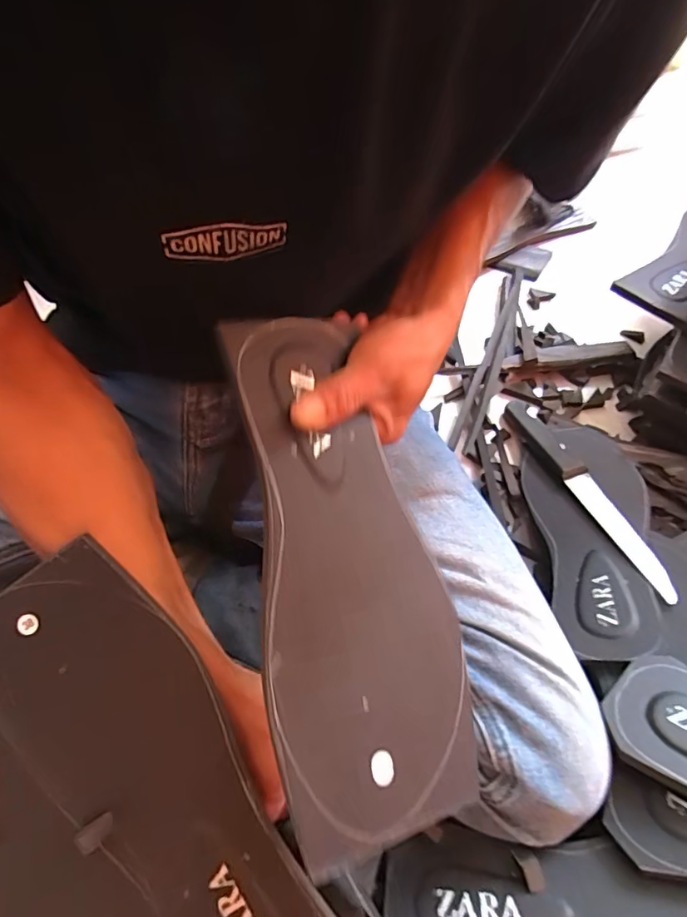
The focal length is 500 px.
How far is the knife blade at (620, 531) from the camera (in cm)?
42.9
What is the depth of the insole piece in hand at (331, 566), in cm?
25.7
